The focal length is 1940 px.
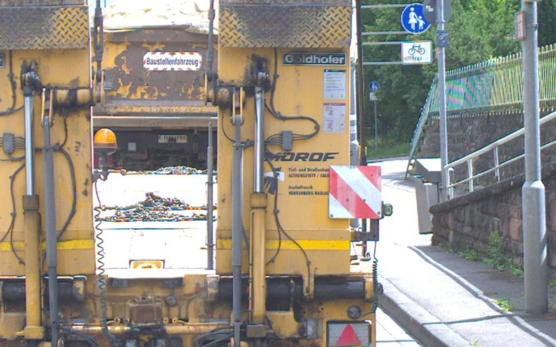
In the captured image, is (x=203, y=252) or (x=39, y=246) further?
(x=203, y=252)

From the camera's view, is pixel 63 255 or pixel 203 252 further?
pixel 203 252

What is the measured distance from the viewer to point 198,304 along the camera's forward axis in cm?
1038

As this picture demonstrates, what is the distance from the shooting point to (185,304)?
408 inches

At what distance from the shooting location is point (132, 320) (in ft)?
34.0

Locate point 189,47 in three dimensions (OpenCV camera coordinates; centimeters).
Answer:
(-97, -137, 2124)

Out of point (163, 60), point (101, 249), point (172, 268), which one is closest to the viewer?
point (101, 249)

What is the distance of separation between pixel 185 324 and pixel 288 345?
0.72 m

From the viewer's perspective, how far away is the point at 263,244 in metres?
10.2

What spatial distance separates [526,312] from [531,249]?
9.97ft

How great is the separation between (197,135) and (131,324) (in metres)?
12.4

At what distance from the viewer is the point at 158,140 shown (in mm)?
21736

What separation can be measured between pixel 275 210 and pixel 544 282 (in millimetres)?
7050

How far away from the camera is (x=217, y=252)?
11.0 metres

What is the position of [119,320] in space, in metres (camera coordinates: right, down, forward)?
(-0.85, 0.78, 10.37)

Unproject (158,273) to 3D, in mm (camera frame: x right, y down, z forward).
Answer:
(-651, 543, 10603)

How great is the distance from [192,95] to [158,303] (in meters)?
11.0

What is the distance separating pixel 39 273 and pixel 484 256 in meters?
10.4

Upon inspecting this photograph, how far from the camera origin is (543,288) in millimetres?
16303

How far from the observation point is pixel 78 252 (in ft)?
33.4

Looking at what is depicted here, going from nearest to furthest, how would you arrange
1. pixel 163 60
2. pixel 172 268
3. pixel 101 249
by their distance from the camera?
pixel 101 249
pixel 172 268
pixel 163 60

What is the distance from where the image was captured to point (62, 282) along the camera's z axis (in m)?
10.1

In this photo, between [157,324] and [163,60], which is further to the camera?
[163,60]
